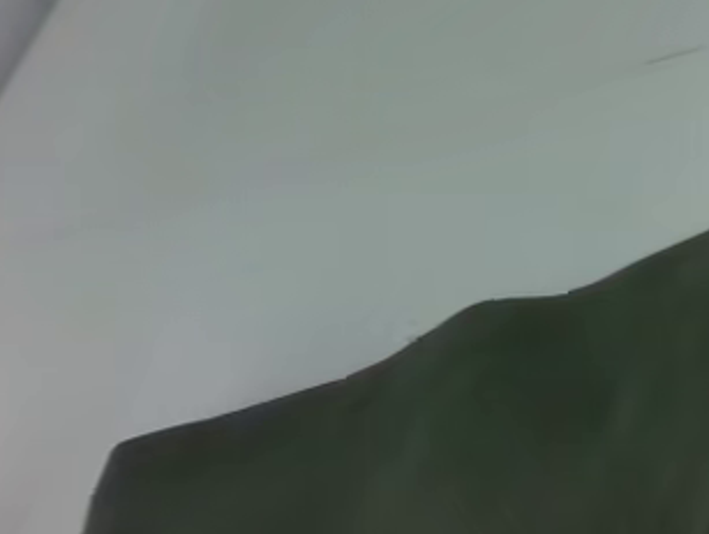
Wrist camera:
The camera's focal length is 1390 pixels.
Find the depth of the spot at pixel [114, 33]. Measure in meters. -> 0.830 m.
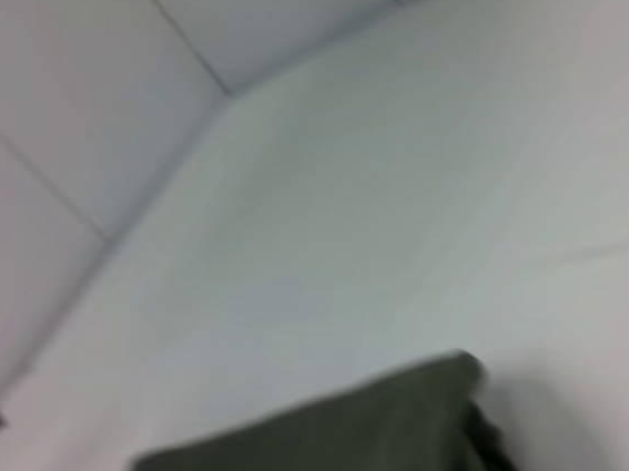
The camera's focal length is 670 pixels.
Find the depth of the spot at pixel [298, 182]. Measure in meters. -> 0.680 m.
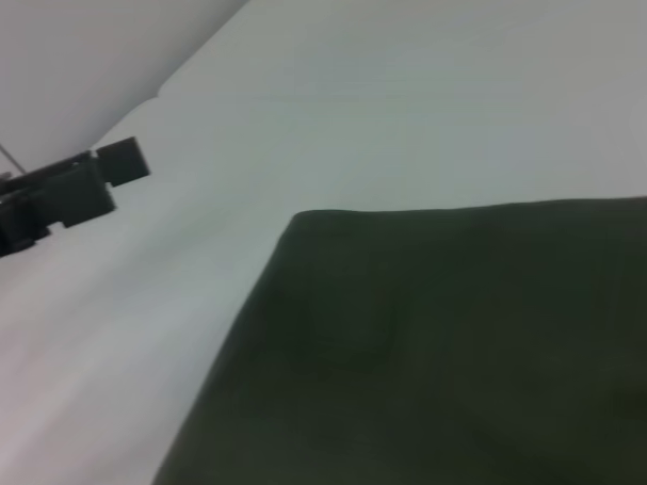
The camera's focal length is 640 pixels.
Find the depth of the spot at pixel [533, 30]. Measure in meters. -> 0.454 m.
